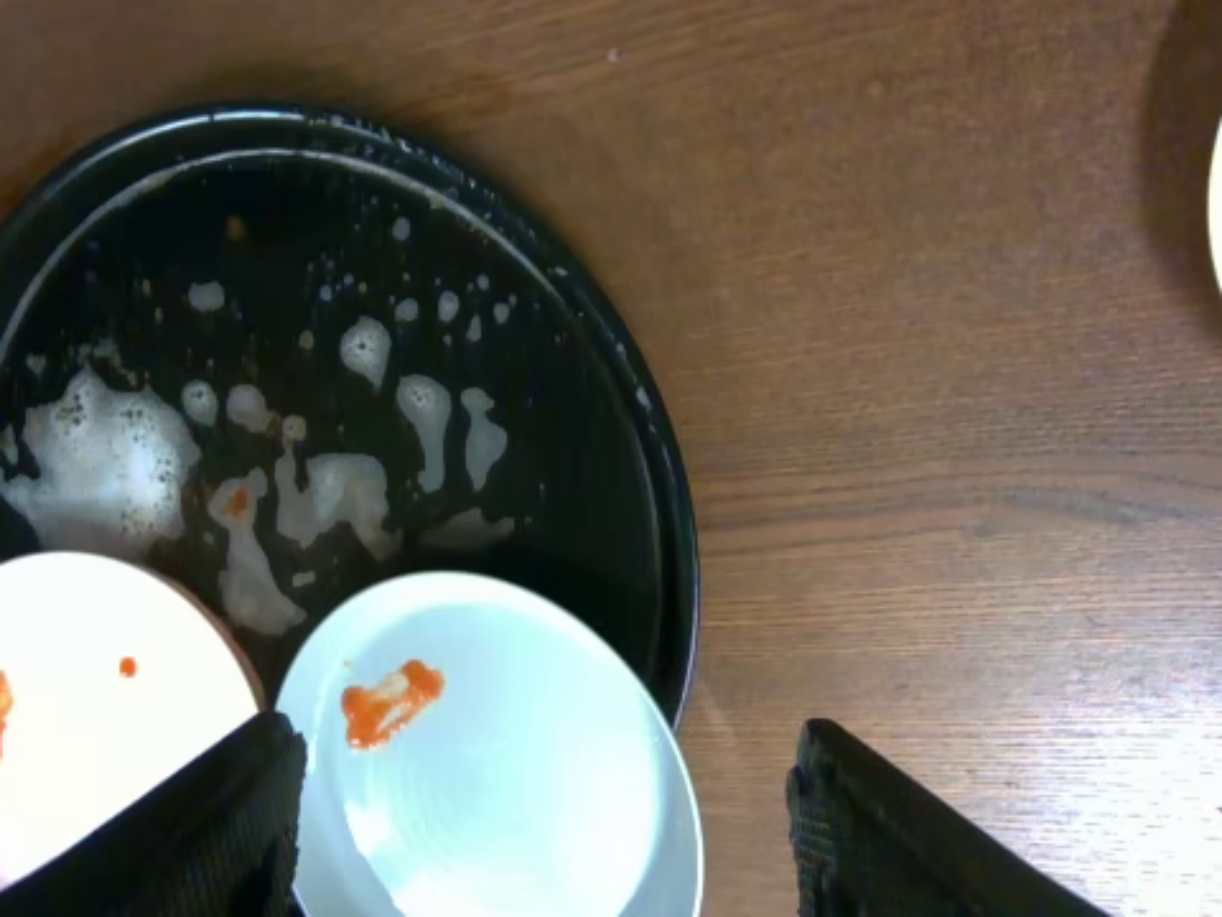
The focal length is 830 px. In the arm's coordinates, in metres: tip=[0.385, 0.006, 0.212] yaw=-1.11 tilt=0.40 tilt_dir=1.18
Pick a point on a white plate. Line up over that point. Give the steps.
White plate: pixel (515, 811)
Spot straight below the gripper: (704, 478)
Gap right in the picture ≈ -0.070 m
Gap up in the picture ≈ -0.138 m
Picture right, in the arm's axes = (cos(yaw), sin(yaw)) = (cos(-1.11), sin(-1.11)) = (0.445, -0.896)
Picture up, in the arm's axes = (-sin(yaw), cos(yaw)) = (0.896, 0.445)
Move = gap right × picture right + gap up × picture up = -0.070 × (0.445, -0.896) + (-0.138) × (0.896, 0.445) = (-0.155, 0.001) m
Goal = tip + move = (0.385, 0.006) + (-0.155, 0.001) = (0.230, 0.007) m
Length of the move = √((-0.155)² + 0.001²) = 0.155 m
Already lined up (within 0.02 m)? 0.155 ≥ 0.02, so no
